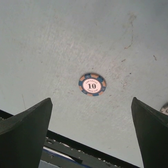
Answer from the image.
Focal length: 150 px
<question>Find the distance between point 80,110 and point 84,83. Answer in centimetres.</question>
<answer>It's about 6.5 centimetres.</answer>
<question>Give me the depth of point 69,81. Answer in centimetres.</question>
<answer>22.8 centimetres or so.</answer>
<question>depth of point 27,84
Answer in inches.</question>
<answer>Depth: 9.8 inches.</answer>
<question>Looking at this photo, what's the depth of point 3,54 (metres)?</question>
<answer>0.220 metres from the camera.</answer>
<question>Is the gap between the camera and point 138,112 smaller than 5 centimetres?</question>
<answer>Nope</answer>
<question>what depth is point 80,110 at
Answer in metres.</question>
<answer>Around 0.264 metres.</answer>
